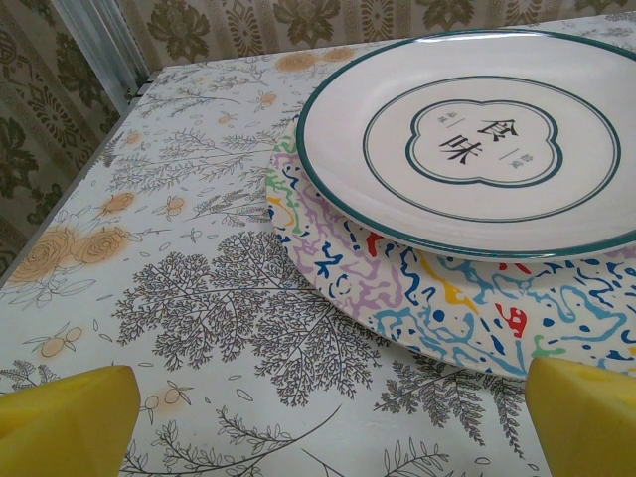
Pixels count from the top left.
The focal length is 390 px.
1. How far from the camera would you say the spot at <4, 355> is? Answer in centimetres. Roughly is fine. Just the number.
20
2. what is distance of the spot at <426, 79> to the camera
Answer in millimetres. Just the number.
262
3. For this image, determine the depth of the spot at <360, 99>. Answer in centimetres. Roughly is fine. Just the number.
25
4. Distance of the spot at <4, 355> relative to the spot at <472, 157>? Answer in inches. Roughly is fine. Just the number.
11
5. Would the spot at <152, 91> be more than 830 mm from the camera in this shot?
no
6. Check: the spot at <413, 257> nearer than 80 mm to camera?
no
